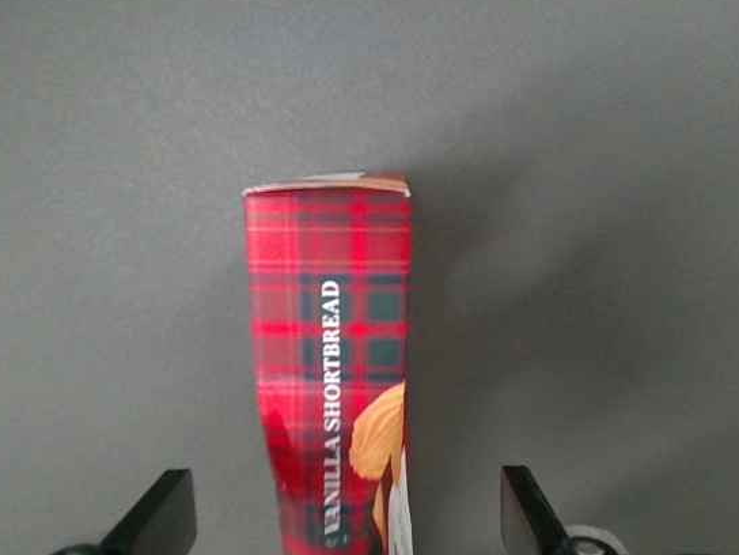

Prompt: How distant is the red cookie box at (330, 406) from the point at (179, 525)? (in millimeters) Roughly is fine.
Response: Approx. 53 mm

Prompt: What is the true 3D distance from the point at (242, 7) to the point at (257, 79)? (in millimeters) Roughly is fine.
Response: Approx. 26 mm

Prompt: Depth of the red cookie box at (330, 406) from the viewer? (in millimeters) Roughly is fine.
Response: Approx. 128 mm

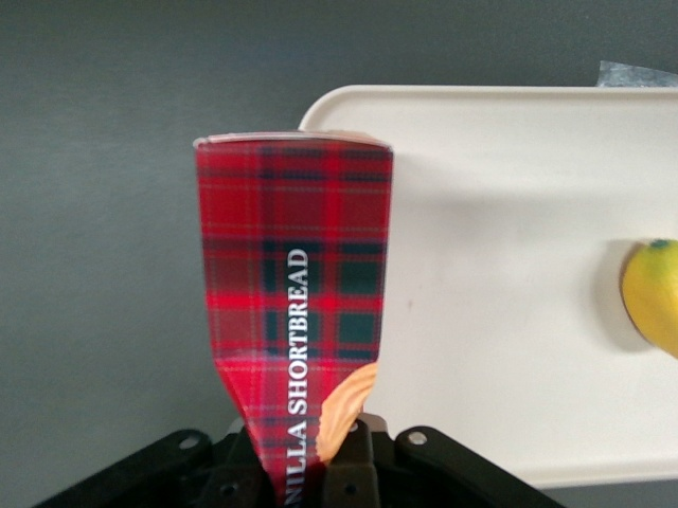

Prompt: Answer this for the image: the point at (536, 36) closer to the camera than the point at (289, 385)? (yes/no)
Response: No

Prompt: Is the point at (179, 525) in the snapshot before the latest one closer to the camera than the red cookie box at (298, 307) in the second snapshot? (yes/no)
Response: No

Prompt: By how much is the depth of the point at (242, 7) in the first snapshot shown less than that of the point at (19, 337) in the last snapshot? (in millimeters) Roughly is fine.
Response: 37 mm

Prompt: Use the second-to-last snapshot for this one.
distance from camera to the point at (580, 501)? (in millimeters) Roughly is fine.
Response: Approx. 246 mm

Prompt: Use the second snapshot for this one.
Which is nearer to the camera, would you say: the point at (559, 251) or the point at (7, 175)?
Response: The point at (7, 175)

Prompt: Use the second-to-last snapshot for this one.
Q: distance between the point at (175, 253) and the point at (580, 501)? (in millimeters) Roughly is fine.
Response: Approx. 220 mm

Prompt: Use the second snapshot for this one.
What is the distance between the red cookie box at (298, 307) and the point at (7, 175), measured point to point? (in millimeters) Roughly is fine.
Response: Approx. 227 mm

